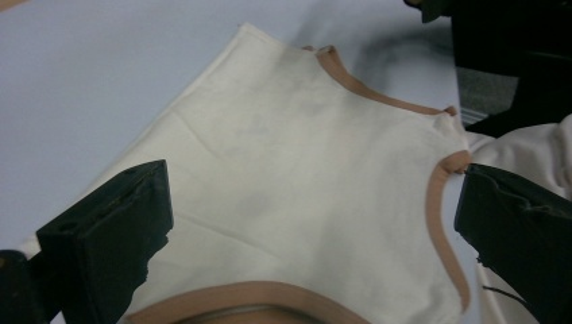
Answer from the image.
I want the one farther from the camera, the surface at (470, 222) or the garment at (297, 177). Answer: garment at (297, 177)
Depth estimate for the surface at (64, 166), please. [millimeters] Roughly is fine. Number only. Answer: 201
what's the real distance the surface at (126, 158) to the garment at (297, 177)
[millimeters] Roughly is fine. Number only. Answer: 123
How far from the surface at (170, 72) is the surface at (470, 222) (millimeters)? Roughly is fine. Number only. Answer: 274
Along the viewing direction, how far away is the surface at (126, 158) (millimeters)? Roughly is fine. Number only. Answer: 208
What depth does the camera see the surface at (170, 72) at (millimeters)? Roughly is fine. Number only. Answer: 278
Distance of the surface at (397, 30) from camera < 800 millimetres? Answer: Yes.
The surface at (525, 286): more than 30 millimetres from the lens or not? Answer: Yes.
